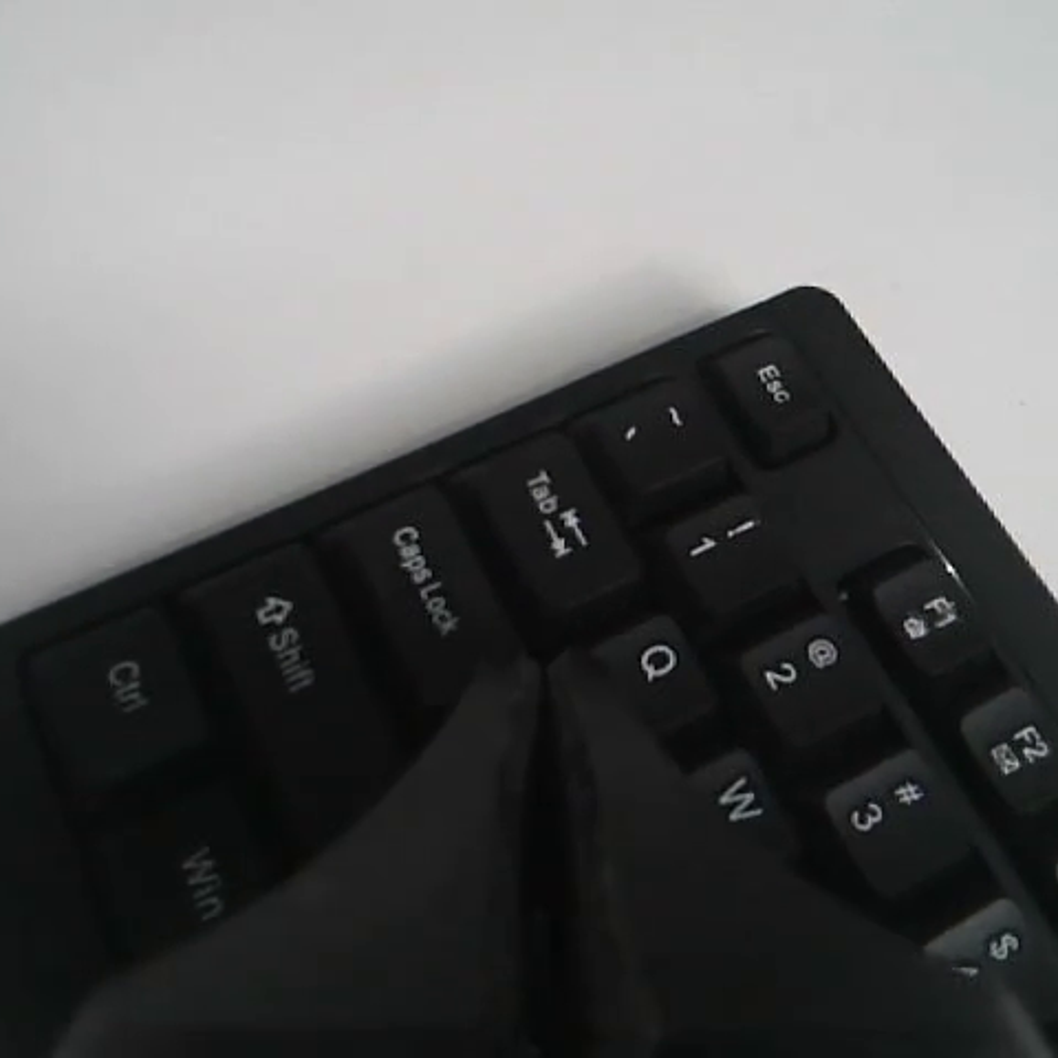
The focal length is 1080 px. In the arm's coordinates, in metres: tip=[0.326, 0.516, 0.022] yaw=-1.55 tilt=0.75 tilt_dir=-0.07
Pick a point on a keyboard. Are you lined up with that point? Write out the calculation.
Keyboard: pixel (732, 516)
Where the gripper would land if lowered straight down: (516, 816)
Offset right in the picture ≈ 0.027 m
Offset up in the picture ≈ 0.037 m
Picture right, in the arm's axes = (cos(yaw), sin(yaw)) = (cos(-1.55), sin(-1.55)) = (0.021, -1.000)
Picture up, in the arm's axes = (-sin(yaw), cos(yaw)) = (1.000, 0.021)
Move = offset right · picture right + offset up · picture up = 0.027 · (0.021, -1.000) + 0.037 · (1.000, 0.021) = (0.038, -0.026) m
New position = tip + move = (0.326, 0.516) + (0.038, -0.026) = (0.364, 0.490) m
Distance to move = √(0.038² + (-0.026)²) = 0.046 m
Lined up (within 0.02 m)? 0.046 ≥ 0.02, so no
